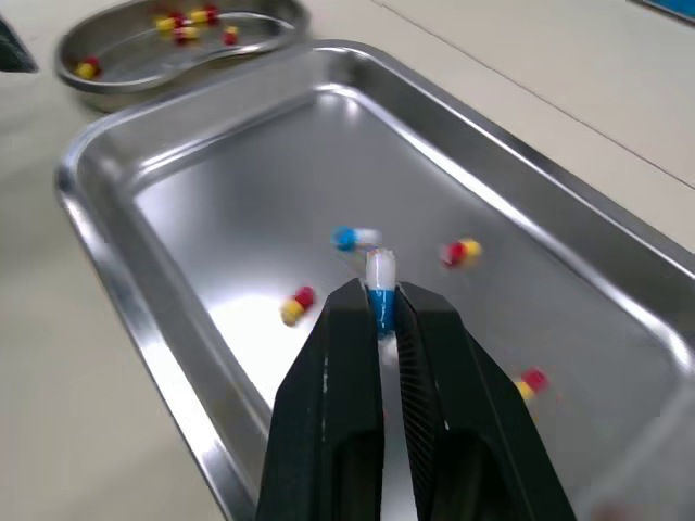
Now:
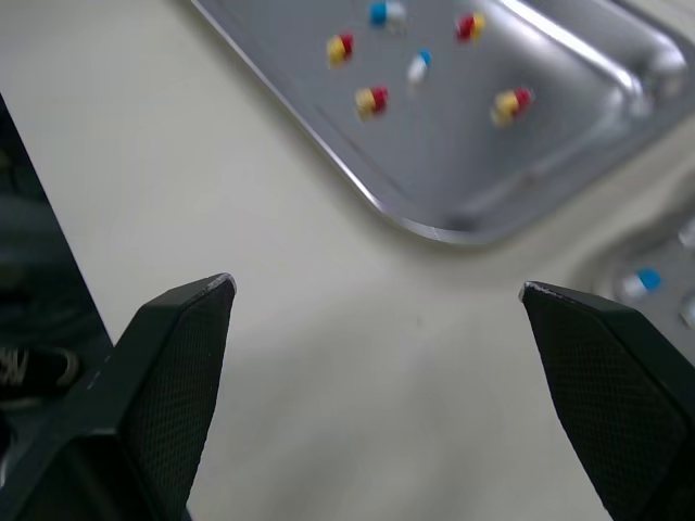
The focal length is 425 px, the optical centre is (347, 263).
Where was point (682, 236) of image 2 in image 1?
out of view
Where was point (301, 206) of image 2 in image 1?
out of view
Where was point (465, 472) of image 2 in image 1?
out of view
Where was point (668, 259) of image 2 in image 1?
out of view
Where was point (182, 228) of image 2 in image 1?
out of view
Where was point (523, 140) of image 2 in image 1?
hidden
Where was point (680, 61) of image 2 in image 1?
out of view
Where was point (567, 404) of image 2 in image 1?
on the gripper
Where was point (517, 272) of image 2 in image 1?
out of view
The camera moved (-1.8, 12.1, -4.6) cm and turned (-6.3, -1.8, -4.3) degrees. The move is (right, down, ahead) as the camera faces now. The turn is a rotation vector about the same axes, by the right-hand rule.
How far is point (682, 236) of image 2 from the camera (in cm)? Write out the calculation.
Match in image 1: out of view, so can't triangulate
Depth by eye ≈ 18.1 cm
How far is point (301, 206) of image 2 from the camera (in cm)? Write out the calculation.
Match in image 1: out of view, so can't triangulate
Depth by eye ≈ 19.4 cm
